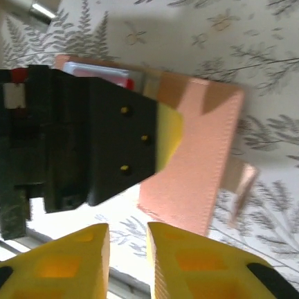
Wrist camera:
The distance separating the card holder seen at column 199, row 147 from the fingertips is 9.0 cm.
